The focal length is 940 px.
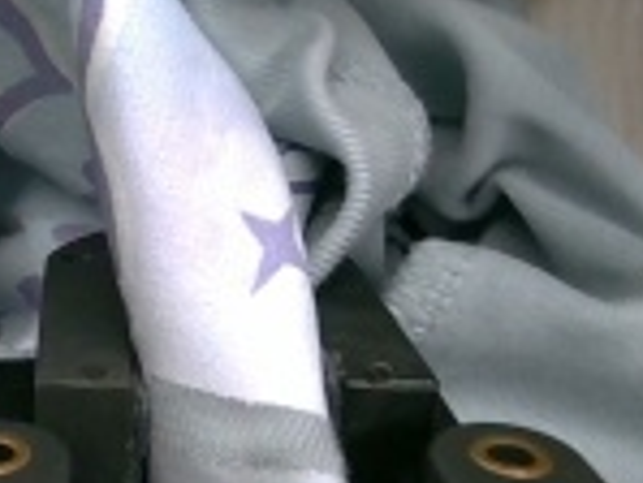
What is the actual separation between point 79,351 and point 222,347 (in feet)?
0.040

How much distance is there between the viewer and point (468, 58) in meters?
0.117

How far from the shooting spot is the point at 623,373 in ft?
0.367

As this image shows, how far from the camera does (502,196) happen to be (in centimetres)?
12.3

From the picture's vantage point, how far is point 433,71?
120 millimetres

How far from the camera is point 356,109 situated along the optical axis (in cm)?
10.0

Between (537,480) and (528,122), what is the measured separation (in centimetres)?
5.4

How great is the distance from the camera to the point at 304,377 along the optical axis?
0.262 feet

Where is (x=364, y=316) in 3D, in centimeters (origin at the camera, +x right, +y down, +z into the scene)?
(0.4, 0.7, 9.1)

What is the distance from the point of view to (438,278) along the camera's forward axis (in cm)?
10.9

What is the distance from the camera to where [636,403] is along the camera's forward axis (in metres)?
0.114

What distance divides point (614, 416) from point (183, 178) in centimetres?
6.0

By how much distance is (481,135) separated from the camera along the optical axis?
4.62 inches

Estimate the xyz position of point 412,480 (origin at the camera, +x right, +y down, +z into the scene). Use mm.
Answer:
(7, 20, 82)

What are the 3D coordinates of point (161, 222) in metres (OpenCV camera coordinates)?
(-0.014, -0.002, 0.080)

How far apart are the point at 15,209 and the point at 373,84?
0.143 ft
